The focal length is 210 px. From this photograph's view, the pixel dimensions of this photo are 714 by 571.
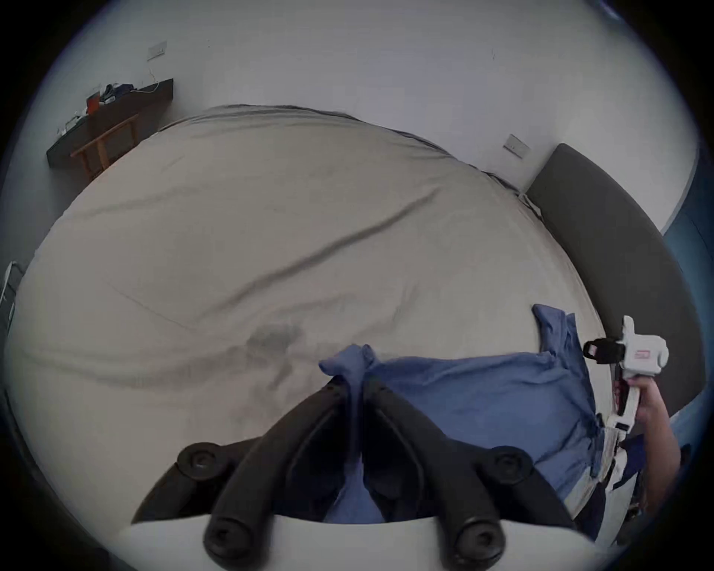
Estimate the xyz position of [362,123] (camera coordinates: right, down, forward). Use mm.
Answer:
(26, -760, 801)

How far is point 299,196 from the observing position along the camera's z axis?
0.336 meters

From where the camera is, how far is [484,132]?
0.797 m

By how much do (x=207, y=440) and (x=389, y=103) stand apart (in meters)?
1.235

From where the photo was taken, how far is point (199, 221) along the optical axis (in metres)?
0.251

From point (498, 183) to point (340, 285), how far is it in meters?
1.219

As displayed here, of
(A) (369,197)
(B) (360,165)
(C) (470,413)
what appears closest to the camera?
(C) (470,413)

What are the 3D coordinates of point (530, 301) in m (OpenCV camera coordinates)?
(0.385, 0.034, 0.366)

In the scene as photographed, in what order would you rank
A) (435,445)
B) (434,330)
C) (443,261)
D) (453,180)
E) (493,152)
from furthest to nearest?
(493,152)
(453,180)
(443,261)
(434,330)
(435,445)

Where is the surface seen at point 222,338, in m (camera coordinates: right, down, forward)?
(-0.134, 0.052, 0.178)

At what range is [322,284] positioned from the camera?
249 mm

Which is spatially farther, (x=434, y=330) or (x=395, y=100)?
(x=395, y=100)

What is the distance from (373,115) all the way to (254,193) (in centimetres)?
88.8

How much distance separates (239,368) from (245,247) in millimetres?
154

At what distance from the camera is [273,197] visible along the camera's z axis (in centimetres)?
31.8

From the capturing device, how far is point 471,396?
202 mm

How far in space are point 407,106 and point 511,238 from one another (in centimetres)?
80.5

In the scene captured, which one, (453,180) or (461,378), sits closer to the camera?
(461,378)

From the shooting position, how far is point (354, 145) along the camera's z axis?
56.6 cm

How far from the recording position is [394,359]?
217mm

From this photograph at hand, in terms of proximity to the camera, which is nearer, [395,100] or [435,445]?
[435,445]

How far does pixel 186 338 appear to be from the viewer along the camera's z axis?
6.49 inches

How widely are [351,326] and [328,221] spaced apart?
6.83 inches
